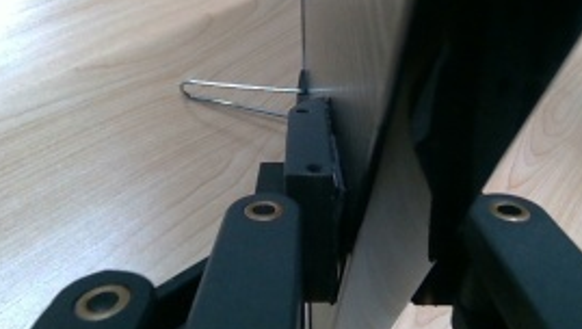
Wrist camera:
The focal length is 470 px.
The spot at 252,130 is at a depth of 27.7 cm.
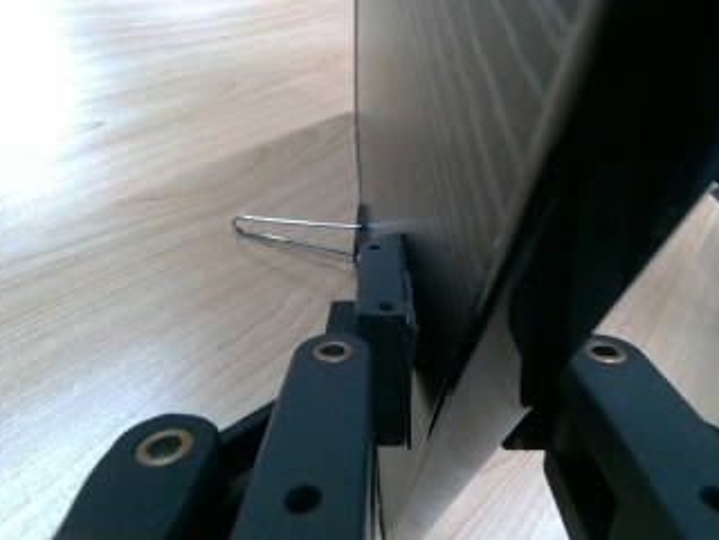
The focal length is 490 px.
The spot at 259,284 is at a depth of 26.0 cm.
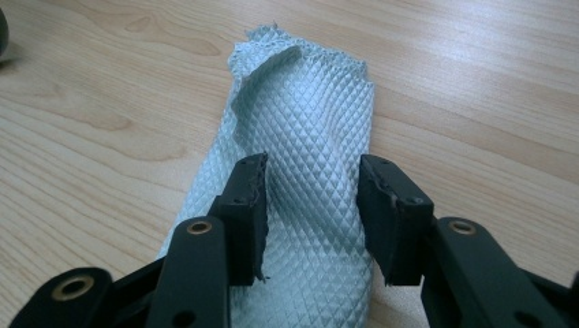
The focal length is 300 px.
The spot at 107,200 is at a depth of 12.0 cm.
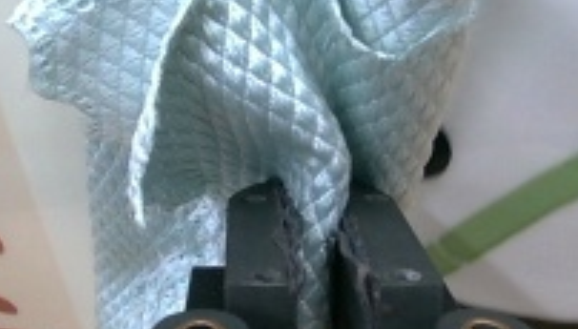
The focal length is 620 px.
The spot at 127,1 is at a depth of 8.4 cm.
